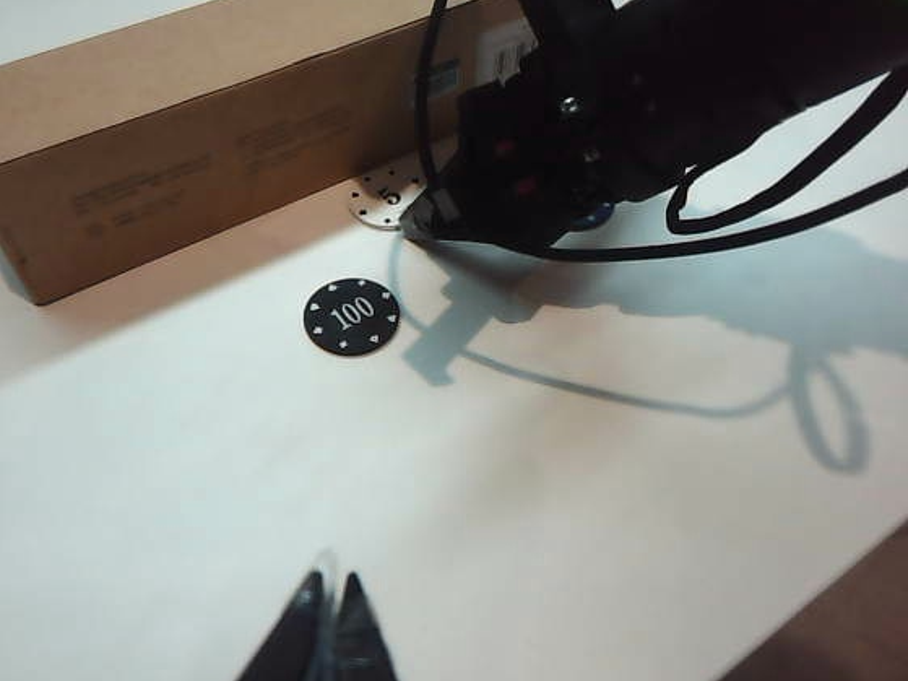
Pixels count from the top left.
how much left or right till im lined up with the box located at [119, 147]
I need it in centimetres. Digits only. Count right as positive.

-9.7

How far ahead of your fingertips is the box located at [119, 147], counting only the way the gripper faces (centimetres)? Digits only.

20.1

